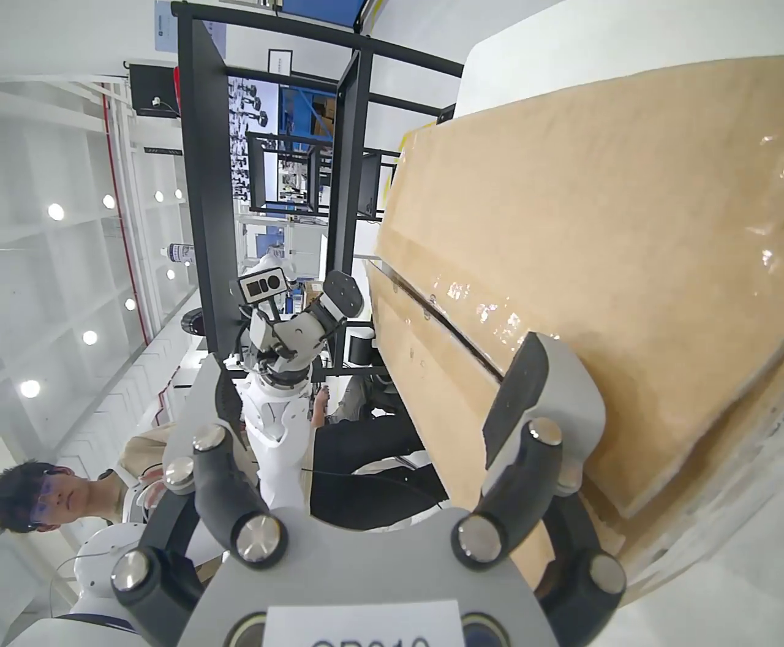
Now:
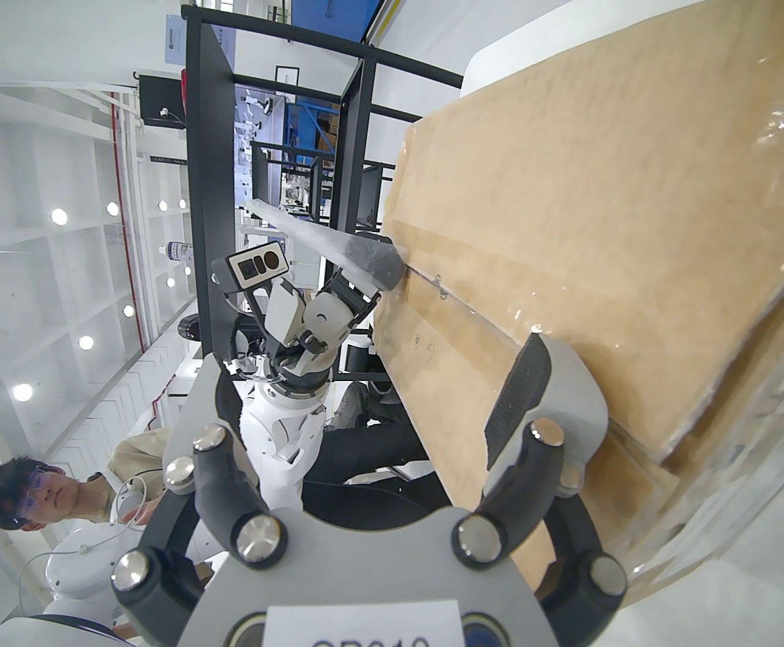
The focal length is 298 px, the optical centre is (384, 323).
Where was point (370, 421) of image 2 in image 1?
[375, 411]
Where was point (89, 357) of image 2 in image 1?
[93, 351]
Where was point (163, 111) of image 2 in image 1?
[155, 101]
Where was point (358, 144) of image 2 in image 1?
[356, 135]
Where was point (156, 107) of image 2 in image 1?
[148, 97]
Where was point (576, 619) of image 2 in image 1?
on the gripper
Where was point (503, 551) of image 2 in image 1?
on the gripper
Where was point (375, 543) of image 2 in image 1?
on the gripper
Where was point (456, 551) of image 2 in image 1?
on the gripper
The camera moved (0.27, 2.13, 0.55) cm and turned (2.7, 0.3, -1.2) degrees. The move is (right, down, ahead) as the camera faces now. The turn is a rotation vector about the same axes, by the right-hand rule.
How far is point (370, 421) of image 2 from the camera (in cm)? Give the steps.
In image 1: (375, 411)
Lens distortion: small
With the camera's turn undone = (375, 411) rotated by (-2.7, -0.3, 1.2) degrees = (371, 426)
Disparity in y = 426 - 421 = 5 px, too small to triangulate
Estimated depth ≈ 133.5 cm
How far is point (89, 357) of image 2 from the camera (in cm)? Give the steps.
In image 1: (93, 351)
Lens distortion: too large to triangulate
Estimated depth ≈ 407.8 cm
